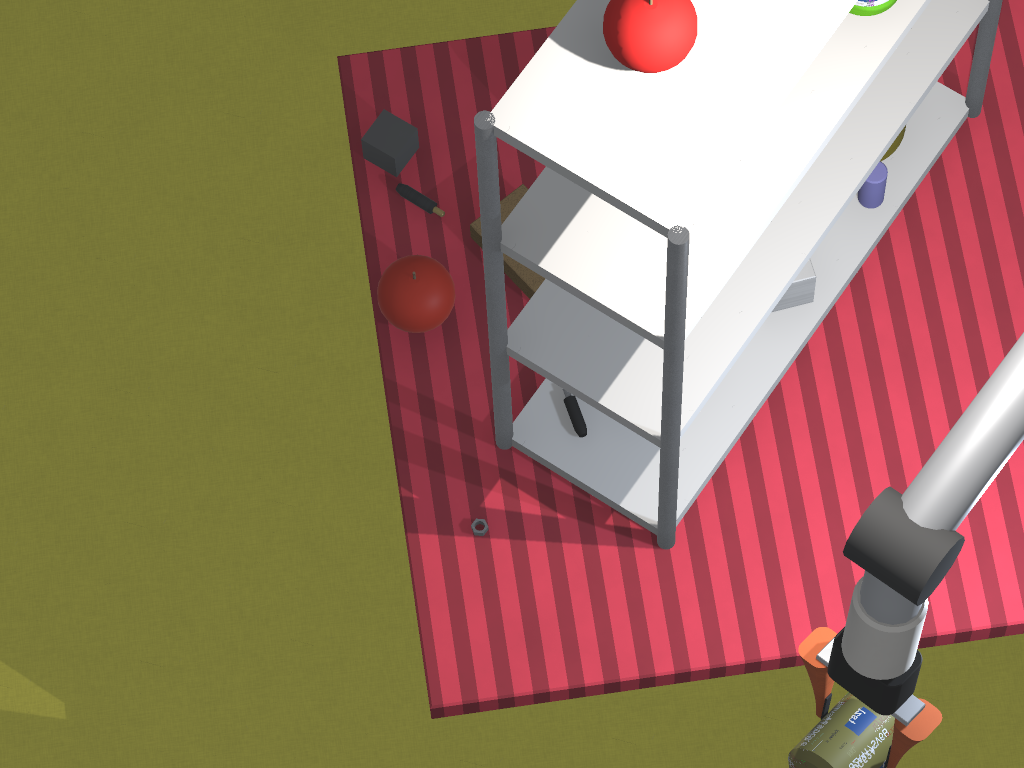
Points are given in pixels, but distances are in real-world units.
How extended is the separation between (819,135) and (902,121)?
23.6cm

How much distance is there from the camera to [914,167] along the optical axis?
3.258 metres

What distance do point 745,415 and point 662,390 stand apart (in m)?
0.330

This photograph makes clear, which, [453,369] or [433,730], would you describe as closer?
[453,369]

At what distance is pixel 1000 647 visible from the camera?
12.770 ft

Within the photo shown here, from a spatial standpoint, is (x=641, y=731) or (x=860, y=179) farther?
(x=641, y=731)

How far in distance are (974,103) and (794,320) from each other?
264 millimetres

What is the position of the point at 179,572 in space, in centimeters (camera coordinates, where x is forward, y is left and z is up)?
(394.9, 35.7, -20.2)

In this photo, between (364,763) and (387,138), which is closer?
(387,138)

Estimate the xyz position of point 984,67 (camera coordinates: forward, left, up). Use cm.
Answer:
(321.0, -41.2, 27.6)

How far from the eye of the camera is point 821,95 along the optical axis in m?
2.860

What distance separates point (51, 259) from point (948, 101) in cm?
122.7

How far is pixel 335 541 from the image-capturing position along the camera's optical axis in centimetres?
395.9

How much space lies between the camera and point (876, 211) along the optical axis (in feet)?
10.632

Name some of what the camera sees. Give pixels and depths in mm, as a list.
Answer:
- cylinder [874, 187]: 3204 mm

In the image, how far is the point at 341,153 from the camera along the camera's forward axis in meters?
4.153

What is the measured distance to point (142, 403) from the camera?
4031 millimetres

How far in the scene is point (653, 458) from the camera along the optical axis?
314.9cm
